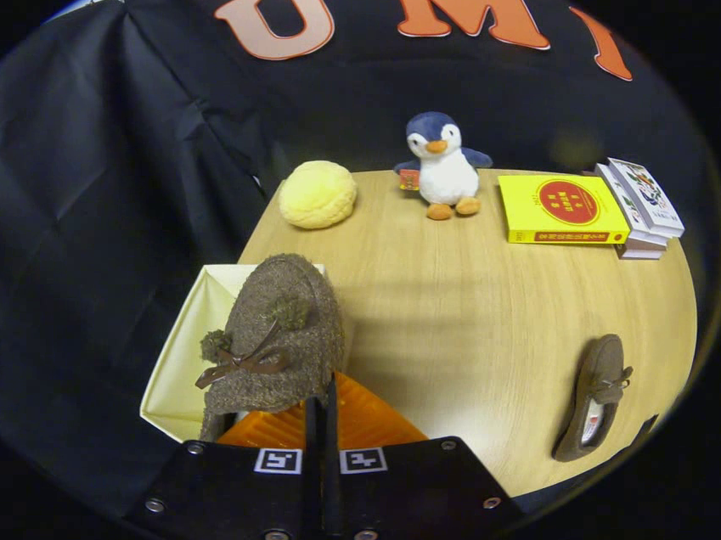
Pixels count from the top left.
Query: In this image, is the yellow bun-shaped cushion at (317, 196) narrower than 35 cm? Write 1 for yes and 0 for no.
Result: 1
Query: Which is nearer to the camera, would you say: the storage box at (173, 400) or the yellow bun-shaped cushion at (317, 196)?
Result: That's the storage box.
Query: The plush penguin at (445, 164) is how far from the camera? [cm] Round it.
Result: Estimated at 45 cm.
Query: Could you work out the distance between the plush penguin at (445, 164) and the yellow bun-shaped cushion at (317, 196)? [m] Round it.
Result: roughly 0.26 m
